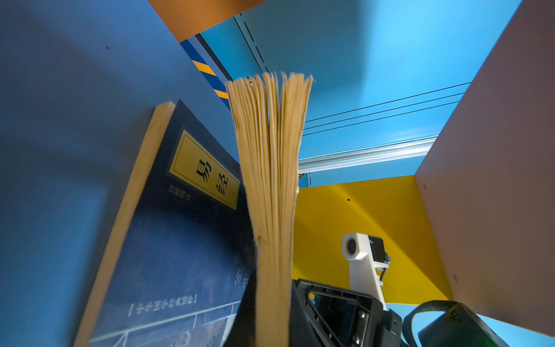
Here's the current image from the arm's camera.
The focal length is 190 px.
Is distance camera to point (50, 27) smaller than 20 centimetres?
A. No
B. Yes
B. Yes
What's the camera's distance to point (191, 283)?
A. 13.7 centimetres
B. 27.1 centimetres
A. 13.7 centimetres
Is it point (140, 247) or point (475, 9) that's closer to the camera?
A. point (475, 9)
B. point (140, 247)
B. point (140, 247)
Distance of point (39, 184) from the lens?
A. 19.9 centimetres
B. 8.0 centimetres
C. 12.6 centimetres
B. 8.0 centimetres
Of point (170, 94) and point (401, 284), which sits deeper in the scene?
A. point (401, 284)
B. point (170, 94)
A. point (401, 284)
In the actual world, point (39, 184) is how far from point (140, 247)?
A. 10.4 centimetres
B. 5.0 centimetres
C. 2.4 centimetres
B. 5.0 centimetres
